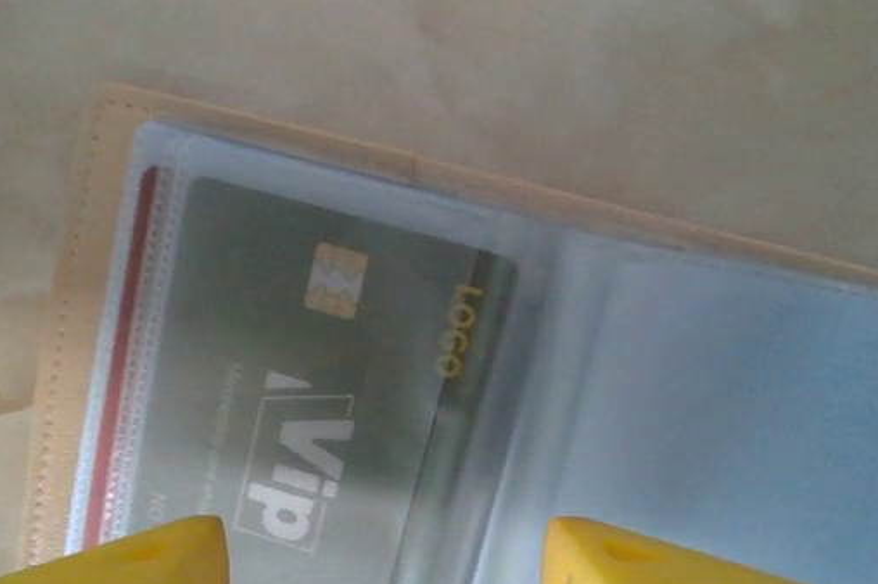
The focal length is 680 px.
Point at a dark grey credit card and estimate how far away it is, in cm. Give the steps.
Location: (325, 330)
Endpoints: (148, 402), (418, 478)
Span in the image = √((418 − 148)² + (478 − 402)²) = 280 px
Actual span ≈ 4.9 cm
Depth = focal length × actual span / span in the image = 680 × 4.9 / 280 = 11.9 cm
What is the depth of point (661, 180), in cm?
10.6
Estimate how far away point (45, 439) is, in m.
0.136
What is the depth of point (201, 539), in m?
0.082
